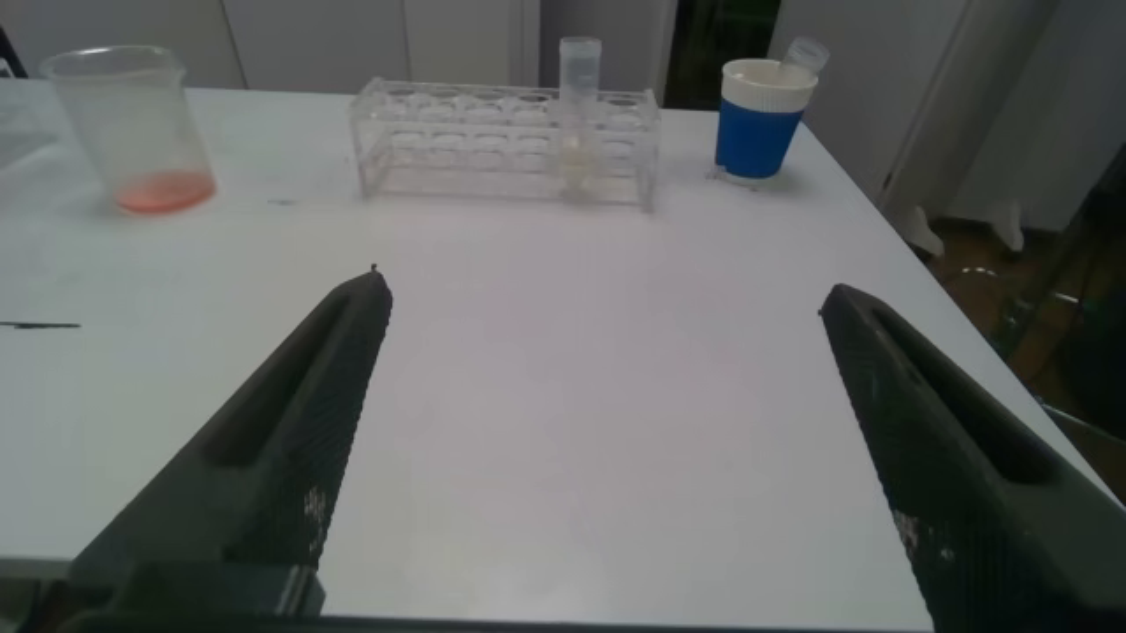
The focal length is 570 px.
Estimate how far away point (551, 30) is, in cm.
126.9
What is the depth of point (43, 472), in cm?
25.7
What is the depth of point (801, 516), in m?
0.253
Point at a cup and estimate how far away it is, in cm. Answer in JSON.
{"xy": [118, 88], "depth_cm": 38.0}
